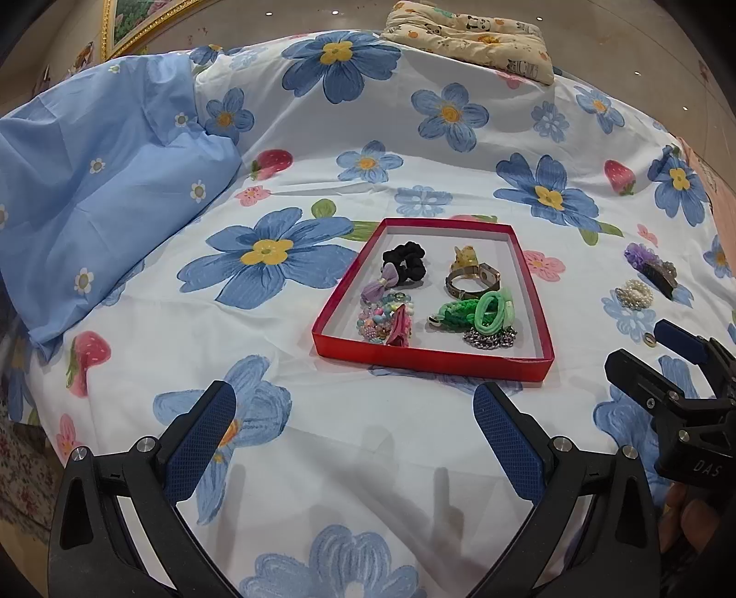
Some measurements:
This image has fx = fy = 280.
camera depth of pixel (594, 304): 26.4 centimetres.
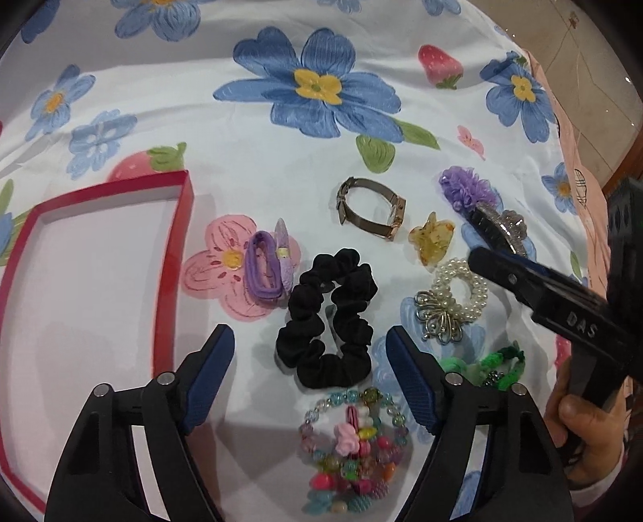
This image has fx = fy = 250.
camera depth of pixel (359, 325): 13.9 centimetres.
